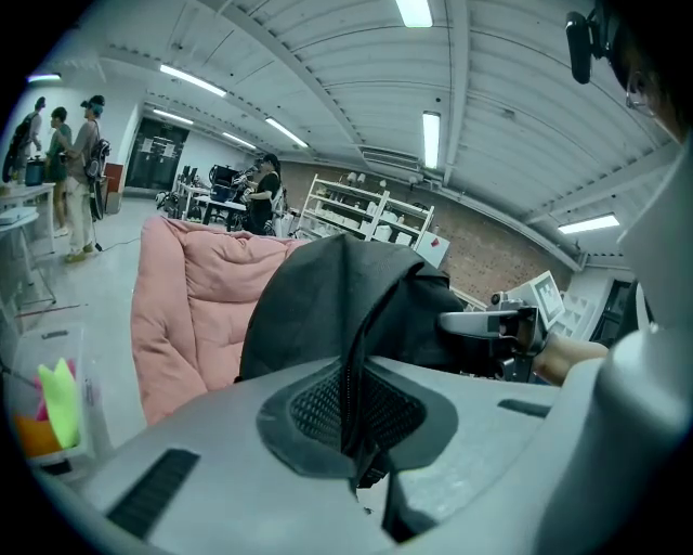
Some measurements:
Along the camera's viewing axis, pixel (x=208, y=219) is 213.9 cm out.
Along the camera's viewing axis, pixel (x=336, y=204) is 377.0 cm out.
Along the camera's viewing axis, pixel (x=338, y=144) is 338.0 cm out.
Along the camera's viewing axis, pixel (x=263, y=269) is 57.6 cm out.
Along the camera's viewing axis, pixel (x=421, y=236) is 306.2 cm out.
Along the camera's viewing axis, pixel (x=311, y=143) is 377.0 cm out.
